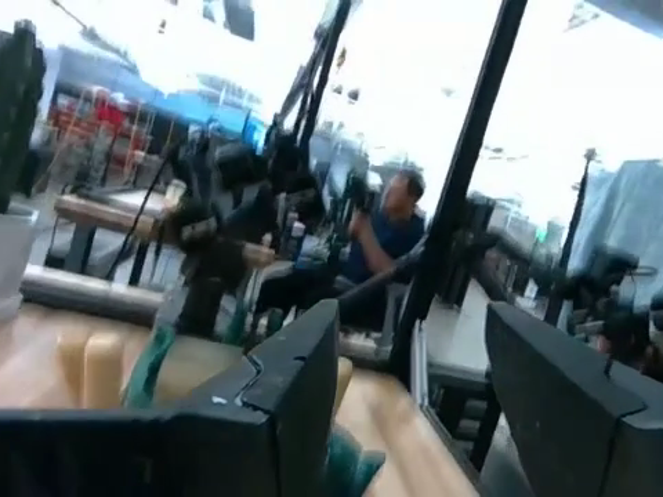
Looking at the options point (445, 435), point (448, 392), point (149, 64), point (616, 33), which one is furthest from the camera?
point (149, 64)

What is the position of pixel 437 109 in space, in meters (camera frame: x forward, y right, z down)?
(3.924, 0.951, -1.239)

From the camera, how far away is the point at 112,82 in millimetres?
4782

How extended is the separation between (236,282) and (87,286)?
10.26 inches

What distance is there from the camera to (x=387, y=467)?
1.689 feet

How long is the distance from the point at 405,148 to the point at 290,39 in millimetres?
1713

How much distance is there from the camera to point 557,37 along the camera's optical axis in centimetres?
333.7

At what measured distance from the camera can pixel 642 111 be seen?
3293 mm

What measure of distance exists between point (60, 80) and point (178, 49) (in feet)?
4.057

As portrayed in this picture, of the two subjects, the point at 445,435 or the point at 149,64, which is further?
the point at 149,64

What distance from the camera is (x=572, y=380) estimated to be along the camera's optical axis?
6.5 cm

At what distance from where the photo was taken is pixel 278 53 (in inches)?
182.15

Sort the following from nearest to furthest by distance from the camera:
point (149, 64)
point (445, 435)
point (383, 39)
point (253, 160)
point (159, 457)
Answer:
point (159, 457), point (253, 160), point (445, 435), point (383, 39), point (149, 64)

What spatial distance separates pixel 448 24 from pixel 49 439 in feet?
14.200

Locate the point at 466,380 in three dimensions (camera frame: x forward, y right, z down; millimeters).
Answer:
(852, 265, 259)

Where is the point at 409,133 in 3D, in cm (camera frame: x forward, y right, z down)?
(395.4, 70.6, -102.9)

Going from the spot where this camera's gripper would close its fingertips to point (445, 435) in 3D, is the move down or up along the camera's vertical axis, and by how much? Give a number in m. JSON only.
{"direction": "down", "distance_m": 0.253}

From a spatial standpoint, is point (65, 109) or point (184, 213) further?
point (65, 109)

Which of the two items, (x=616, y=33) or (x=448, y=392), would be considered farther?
(x=616, y=33)

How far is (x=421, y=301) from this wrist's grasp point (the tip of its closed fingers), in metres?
0.708

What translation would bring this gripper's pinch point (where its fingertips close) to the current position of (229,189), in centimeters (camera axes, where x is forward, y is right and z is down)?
(46.4, -14.5, -9.3)

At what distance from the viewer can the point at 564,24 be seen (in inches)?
128.95

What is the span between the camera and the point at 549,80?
3460 millimetres

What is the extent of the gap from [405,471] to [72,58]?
546.3 centimetres

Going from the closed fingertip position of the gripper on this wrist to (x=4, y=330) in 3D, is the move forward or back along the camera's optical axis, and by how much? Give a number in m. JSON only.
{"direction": "forward", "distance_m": 0.493}

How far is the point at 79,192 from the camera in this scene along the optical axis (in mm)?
1859

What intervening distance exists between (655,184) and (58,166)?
5.300 m
